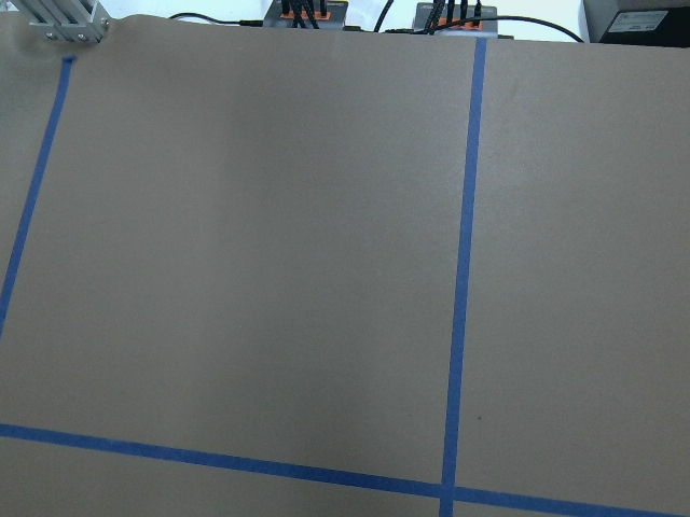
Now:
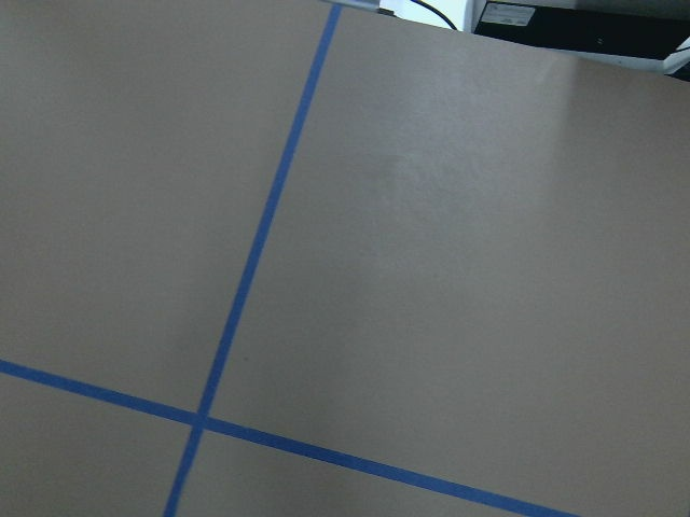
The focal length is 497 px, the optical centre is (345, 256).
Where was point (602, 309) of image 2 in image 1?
out of view
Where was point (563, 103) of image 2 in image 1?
out of view
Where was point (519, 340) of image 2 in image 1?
out of view
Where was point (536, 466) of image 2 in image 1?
out of view
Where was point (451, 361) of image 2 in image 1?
[649, 377]
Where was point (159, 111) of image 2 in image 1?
[291, 156]
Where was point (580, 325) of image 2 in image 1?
out of view
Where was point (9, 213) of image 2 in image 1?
[155, 280]
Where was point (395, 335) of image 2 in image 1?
[584, 357]
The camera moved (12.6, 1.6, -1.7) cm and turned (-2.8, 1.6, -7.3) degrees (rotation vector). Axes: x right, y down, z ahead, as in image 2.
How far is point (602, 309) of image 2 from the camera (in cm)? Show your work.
In image 1: out of view, so can't triangulate
Depth by eye ≈ 42.2 cm
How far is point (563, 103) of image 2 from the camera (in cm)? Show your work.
In image 1: out of view, so can't triangulate
Depth by eye ≈ 46.1 cm
